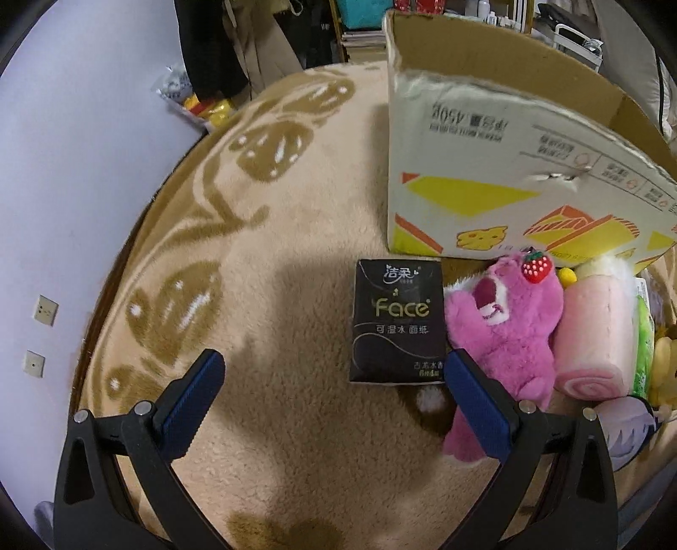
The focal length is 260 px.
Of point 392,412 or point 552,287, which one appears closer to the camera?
point 552,287

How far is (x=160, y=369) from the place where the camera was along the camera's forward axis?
16.1 cm

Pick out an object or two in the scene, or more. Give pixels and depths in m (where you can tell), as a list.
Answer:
- black tissue pack (397,327): 0.121 m
- pink plush bear (507,334): 0.101 m
- purple plush (626,423)
- open cardboard box (499,161): 0.074 m
- pink roll cushion (597,334)

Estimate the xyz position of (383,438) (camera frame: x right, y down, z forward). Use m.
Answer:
(0.026, 0.088, 0.120)

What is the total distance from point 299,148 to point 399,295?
0.18 meters

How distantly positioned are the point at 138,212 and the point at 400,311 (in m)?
1.07

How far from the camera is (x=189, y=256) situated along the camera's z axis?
200 millimetres

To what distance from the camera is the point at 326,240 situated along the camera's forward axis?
174 millimetres

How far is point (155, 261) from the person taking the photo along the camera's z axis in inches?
8.08

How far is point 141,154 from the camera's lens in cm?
69.8

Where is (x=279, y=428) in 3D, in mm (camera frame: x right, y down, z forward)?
(-32, 87, 129)

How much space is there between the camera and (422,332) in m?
0.12

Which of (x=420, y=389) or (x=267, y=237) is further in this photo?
(x=267, y=237)

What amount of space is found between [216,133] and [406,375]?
39.4 cm

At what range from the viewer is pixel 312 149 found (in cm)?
22.4

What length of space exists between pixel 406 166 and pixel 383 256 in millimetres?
79

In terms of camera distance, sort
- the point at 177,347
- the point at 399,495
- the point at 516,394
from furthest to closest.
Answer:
the point at 177,347 > the point at 399,495 > the point at 516,394

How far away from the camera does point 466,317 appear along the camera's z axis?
11.9 centimetres
